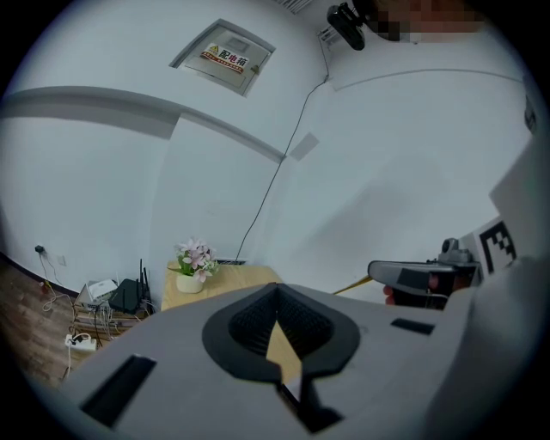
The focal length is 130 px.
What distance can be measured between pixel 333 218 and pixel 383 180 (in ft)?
0.933

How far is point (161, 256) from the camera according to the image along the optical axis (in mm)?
608

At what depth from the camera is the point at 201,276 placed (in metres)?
0.394

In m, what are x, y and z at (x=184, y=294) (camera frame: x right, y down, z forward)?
(-0.335, 0.280, 0.387)

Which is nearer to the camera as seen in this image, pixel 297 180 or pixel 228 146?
pixel 228 146

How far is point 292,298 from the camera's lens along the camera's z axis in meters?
0.078

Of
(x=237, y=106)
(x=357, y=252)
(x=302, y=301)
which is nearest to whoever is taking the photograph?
(x=302, y=301)

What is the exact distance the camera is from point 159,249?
0.593 metres

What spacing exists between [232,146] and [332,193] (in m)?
0.604

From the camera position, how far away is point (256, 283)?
64.6cm

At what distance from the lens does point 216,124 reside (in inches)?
22.30

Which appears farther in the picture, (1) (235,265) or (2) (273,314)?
(1) (235,265)

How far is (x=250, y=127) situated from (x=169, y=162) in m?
0.467

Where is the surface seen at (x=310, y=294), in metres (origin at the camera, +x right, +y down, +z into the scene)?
(0.025, 0.052, 0.080)

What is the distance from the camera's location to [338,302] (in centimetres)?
6.4

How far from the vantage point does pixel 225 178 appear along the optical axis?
69.4 centimetres

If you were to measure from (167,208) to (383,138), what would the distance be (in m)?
1.136
